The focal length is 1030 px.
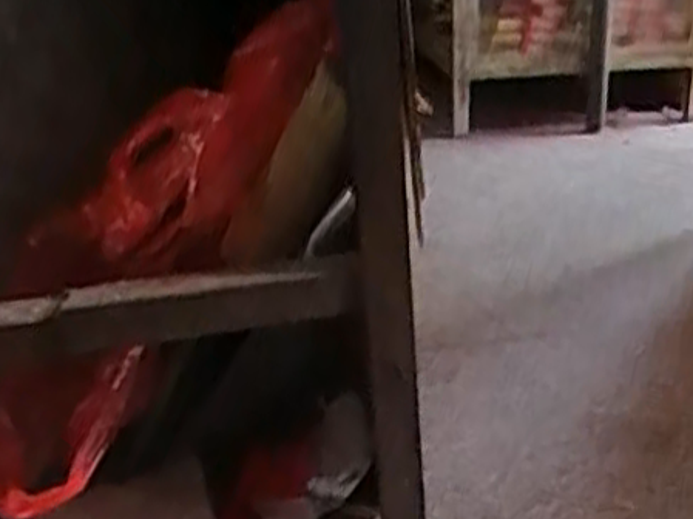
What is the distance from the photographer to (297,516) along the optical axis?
0.764 meters

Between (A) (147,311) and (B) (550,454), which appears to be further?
(B) (550,454)

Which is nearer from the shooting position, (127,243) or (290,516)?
(127,243)

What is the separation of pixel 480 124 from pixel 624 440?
1517 millimetres

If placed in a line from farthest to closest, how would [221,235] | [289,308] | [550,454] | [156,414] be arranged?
[550,454] > [156,414] > [221,235] > [289,308]

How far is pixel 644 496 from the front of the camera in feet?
2.549

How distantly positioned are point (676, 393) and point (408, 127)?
1.668ft

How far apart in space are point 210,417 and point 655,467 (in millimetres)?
355

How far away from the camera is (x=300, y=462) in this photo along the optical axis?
2.601 feet

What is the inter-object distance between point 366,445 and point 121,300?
0.288 meters

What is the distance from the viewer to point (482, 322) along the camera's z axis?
1.143 meters

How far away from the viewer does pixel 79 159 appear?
719 mm

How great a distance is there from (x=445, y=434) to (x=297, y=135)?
15.59 inches

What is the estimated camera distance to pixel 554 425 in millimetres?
876

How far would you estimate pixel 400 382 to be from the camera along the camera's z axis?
1.996ft

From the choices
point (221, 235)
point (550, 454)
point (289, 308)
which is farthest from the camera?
point (550, 454)

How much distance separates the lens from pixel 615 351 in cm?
108.7

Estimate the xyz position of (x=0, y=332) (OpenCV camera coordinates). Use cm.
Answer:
(-18.6, 4.0, 56.2)

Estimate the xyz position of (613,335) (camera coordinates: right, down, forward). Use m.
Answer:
(0.294, 0.084, 1.120)

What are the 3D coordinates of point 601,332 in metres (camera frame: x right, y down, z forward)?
(0.283, 0.081, 1.131)

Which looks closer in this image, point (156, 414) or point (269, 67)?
point (269, 67)

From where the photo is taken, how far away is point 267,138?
60.3 centimetres

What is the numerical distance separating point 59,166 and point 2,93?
0.059 metres
